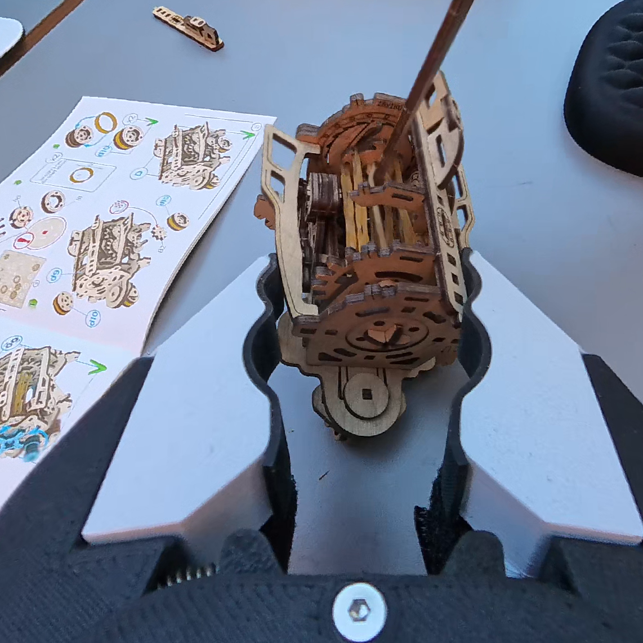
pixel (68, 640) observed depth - 0.06 m
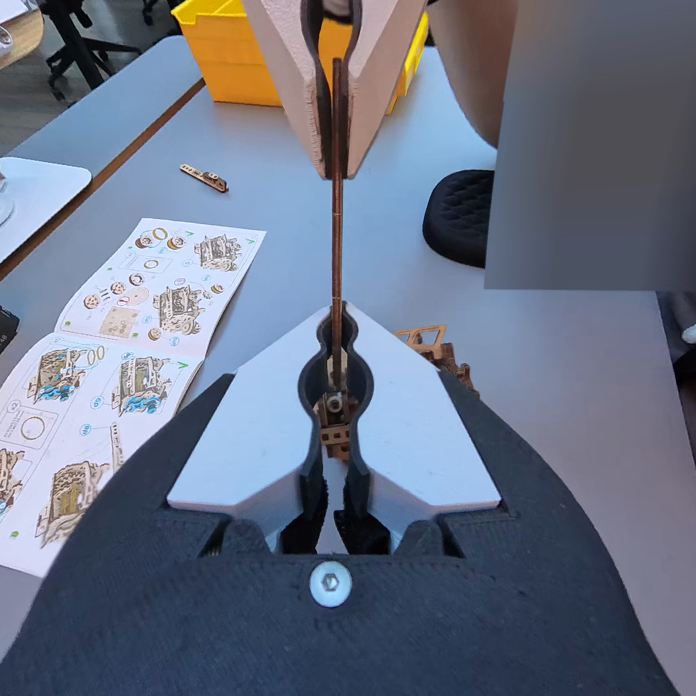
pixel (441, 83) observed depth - 0.50 m
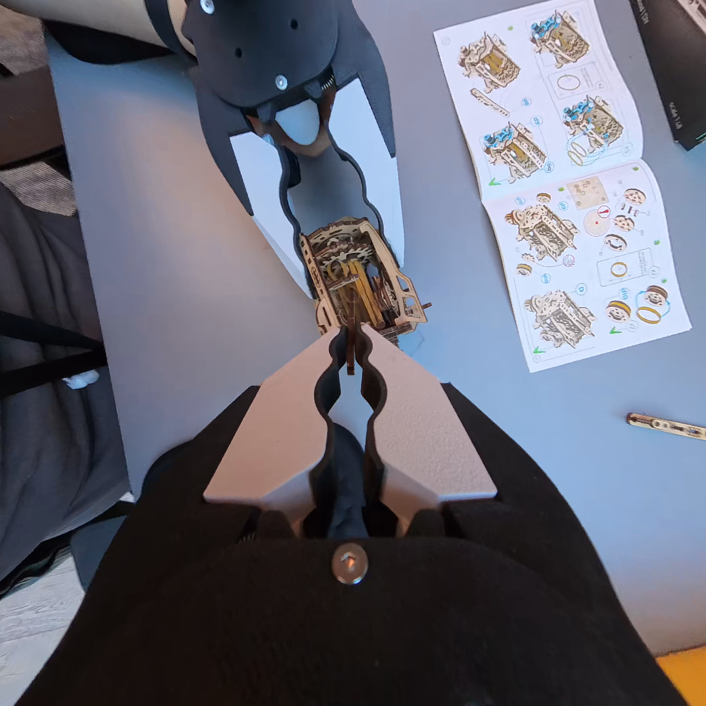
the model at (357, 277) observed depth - 0.19 m
